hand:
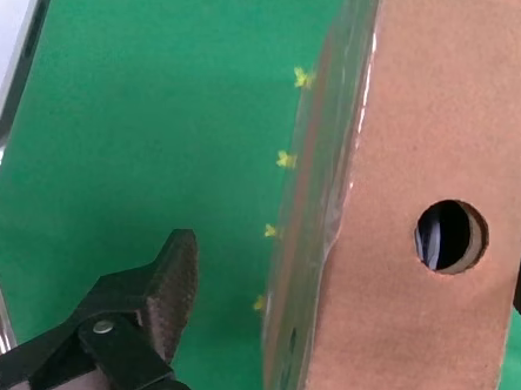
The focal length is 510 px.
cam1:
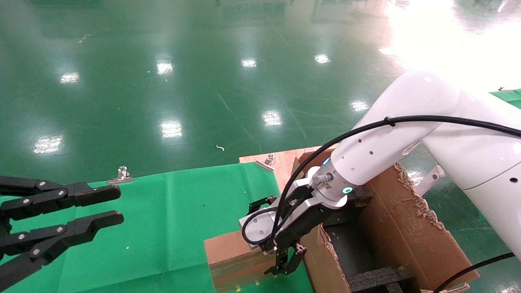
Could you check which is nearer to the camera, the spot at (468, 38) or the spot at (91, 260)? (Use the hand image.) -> Measured from the camera, the closer of the spot at (468, 38) and the spot at (91, 260) is the spot at (468, 38).
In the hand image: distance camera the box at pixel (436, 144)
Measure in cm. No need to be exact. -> The box at pixel (436, 144) appears at a camera distance of 12 cm.
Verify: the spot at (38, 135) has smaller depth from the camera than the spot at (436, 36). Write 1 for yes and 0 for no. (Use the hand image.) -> 0
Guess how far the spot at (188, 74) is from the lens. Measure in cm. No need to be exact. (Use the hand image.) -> Relative to the camera, the spot at (188, 74) sits at a depth of 37 cm.
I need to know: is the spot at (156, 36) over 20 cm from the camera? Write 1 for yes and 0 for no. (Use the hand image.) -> 1
